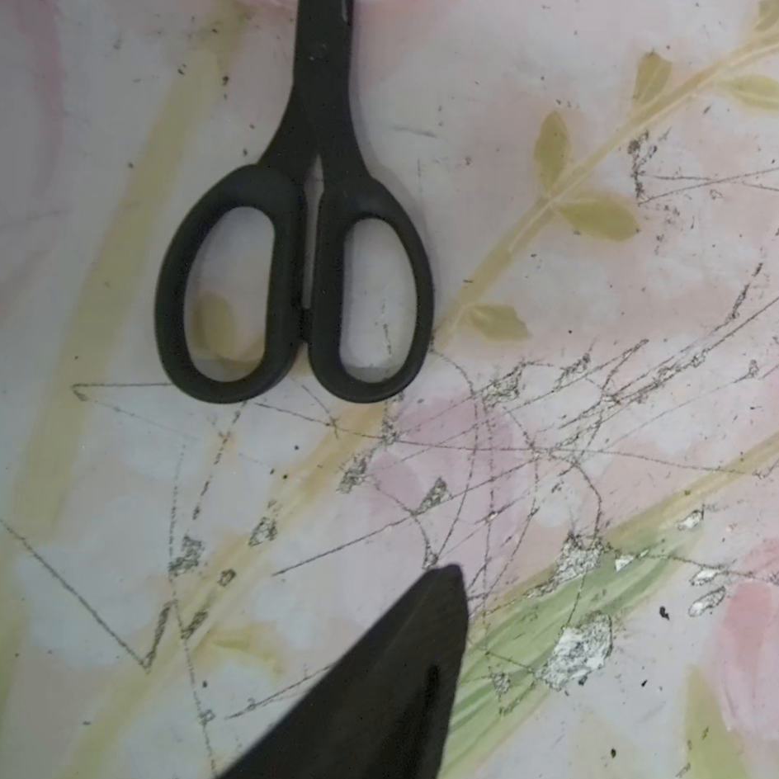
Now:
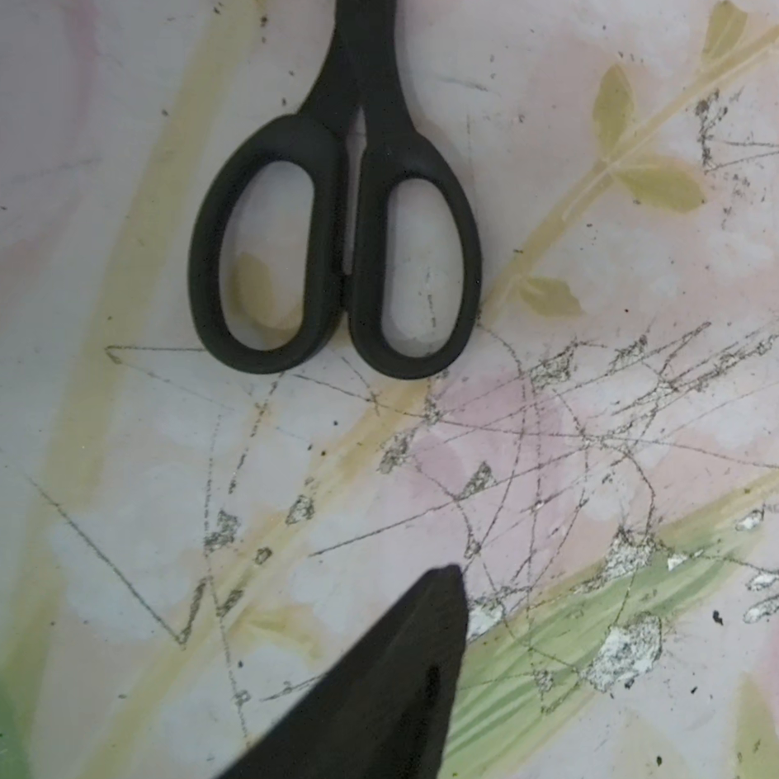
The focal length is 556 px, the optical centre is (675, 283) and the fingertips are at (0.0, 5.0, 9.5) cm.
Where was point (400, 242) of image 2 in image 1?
[357, 277]
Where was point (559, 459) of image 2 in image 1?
[511, 471]
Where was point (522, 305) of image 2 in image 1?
[473, 331]
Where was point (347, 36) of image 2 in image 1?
[304, 92]
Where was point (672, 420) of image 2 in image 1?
[615, 430]
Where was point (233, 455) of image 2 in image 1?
[197, 482]
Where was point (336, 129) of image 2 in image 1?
[294, 176]
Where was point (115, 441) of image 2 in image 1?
[80, 475]
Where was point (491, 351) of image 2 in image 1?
[444, 374]
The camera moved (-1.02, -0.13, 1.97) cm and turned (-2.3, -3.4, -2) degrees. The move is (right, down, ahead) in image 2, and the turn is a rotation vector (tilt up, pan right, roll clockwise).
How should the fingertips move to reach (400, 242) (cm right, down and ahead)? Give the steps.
In image 1: (357, 277)
Lens distortion: small
With the camera's turn undone = (357, 277) rotated by (2.3, 3.4, 2) degrees = (400, 245)
Shift in y = 245 − 242 = 3 px, too small to triangulate
Depth by eye ≈ 16.3 cm
Right of the camera = (x − centre x) × depth / focal length = (400 − 675) × 16.3 / 556 = -8.1 cm
Down from the camera = (y − centre y) × depth / focal length = (242 − 283) × 16.3 / 556 = -1.2 cm
From the fingertips = (right, down, depth) − fingertips = (-8.1, -1.2, 16.3) − (0.0, 5.0, 9.5) = (-8.1, -6.2, 6.8) cm
Between the fingers? no
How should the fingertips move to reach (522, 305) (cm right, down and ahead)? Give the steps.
In image 1: (473, 331)
Lens distortion: small, but non-square pixels can throw off triangulation
Depth by eye ≈ 17.1 cm
Right of the camera = (x − centre x) × depth / focal length = (522 − 675) × 17.1 / 556 = -4.7 cm
Down from the camera = (y − centre y) × depth / focal length = (305 − 283) × 17.1 / 556 = 0.7 cm
From the fingertips = (right, down, depth) − fingertips = (-4.7, 0.7, 17.1) − (0.0, 5.0, 9.5) = (-4.7, -4.3, 7.6) cm
Between the fingers? no
